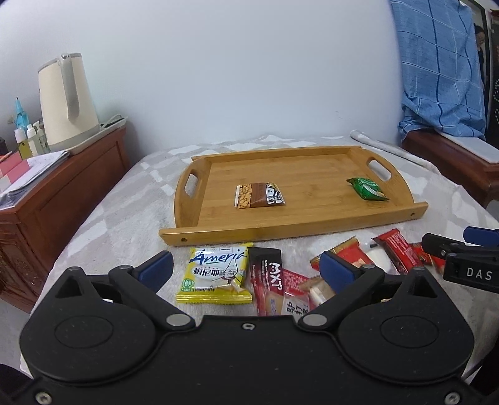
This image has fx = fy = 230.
depth of the cream kettle
Report lengths in meters. Just the number.
Answer:
0.385
Can you estimate how long the brown seed packet seen at column 255, row 194 is, in meters? Just the number.
Answer:
0.069
From where this photo was taken, how far away is the wooden tray, in meters? Just the number.
Answer:
0.331
